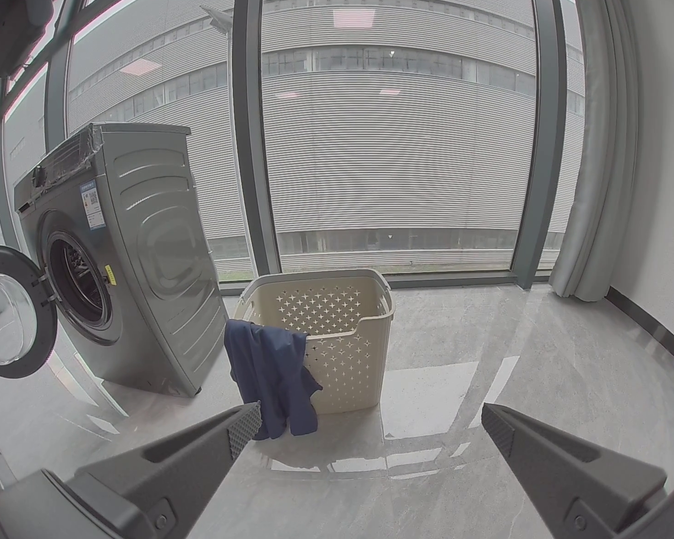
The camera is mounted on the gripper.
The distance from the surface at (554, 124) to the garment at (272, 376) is one hundred sixty centimetres.
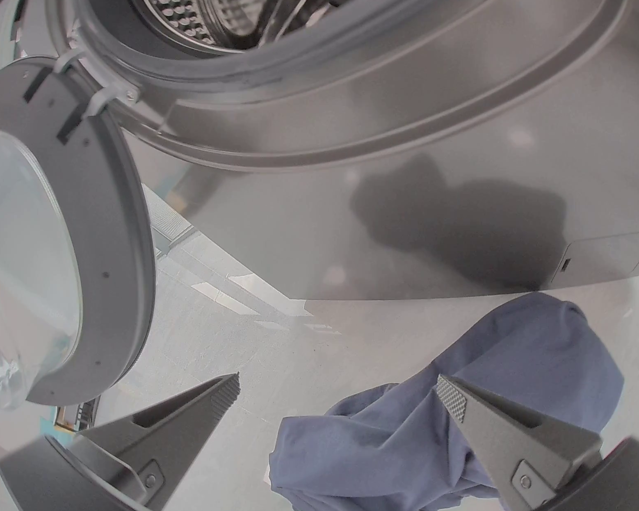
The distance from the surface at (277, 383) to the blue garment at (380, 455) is twenty-five centimetres.
